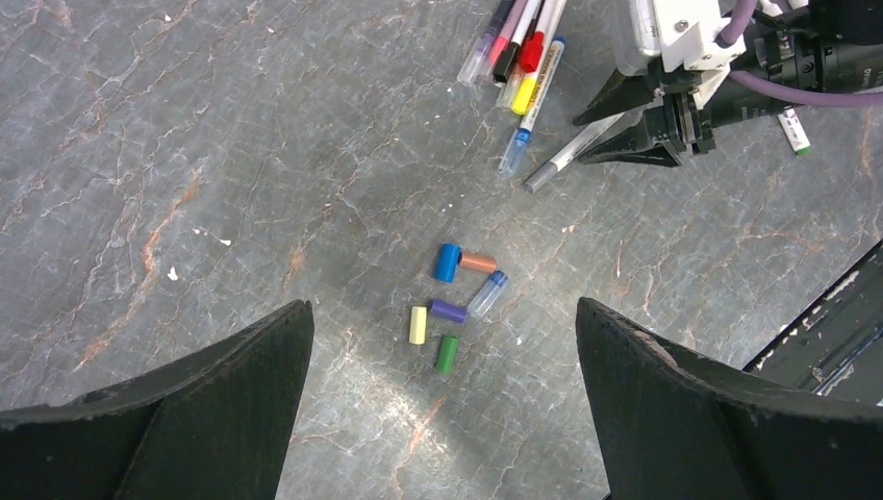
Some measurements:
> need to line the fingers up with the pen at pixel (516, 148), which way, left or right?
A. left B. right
B
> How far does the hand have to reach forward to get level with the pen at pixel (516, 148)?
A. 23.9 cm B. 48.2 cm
A
